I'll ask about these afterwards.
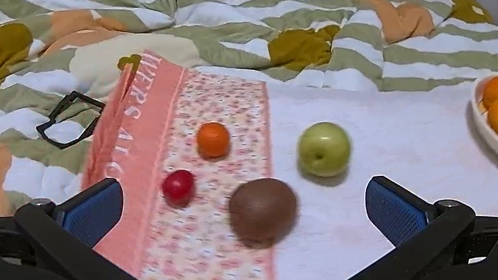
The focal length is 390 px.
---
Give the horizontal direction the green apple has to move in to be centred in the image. left
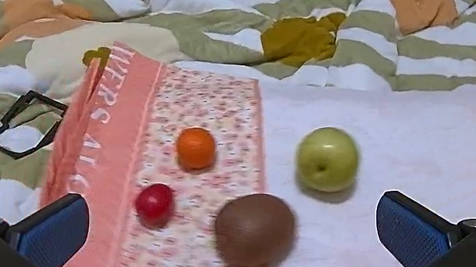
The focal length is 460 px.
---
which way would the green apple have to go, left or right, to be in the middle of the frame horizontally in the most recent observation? left
